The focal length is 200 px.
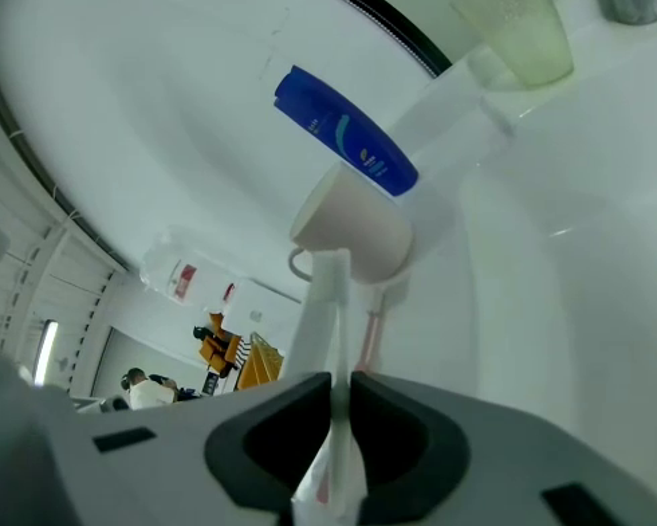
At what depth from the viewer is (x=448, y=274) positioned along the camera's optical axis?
132 mm

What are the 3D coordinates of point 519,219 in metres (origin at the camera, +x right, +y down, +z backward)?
(0.127, -0.031, -0.103)

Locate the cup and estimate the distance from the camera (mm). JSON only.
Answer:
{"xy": [354, 231], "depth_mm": 153}

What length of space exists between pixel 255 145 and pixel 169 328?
3.852 m

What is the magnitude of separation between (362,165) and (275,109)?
19.1 cm

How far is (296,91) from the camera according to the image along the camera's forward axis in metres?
0.164

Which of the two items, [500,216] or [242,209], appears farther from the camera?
[242,209]

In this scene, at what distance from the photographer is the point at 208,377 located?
305.9cm

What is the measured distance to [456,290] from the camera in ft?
0.396

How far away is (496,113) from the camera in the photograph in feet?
0.442

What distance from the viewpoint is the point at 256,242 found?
2.235 feet

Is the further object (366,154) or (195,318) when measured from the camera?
(195,318)

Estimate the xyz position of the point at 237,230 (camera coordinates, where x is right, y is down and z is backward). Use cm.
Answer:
(-30.3, -11.1, -64.9)

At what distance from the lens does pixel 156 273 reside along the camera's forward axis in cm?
83.5

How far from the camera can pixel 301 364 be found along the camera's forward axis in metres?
0.210

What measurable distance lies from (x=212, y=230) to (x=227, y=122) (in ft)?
1.557

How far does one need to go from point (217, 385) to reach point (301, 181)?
4.107 metres

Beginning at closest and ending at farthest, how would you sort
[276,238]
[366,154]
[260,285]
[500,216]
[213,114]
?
[500,216], [366,154], [213,114], [276,238], [260,285]

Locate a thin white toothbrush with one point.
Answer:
(341, 368)
